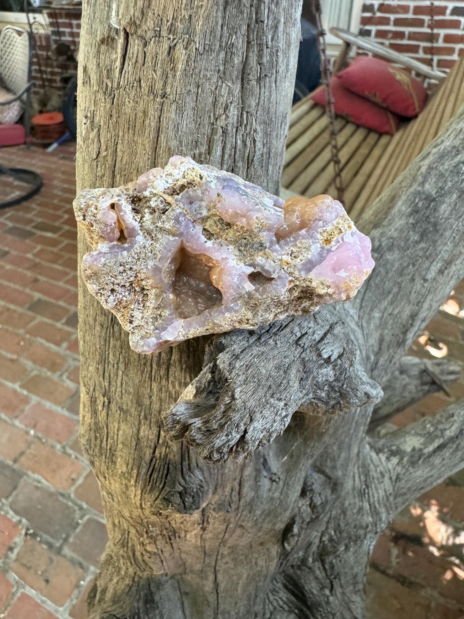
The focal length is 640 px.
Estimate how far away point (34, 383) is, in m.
2.34
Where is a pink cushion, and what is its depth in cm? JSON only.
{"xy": [357, 108], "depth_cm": 265.7}
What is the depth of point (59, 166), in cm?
376.2
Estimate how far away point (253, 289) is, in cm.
120.0
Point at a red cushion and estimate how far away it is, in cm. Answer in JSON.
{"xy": [385, 85], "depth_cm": 264.1}
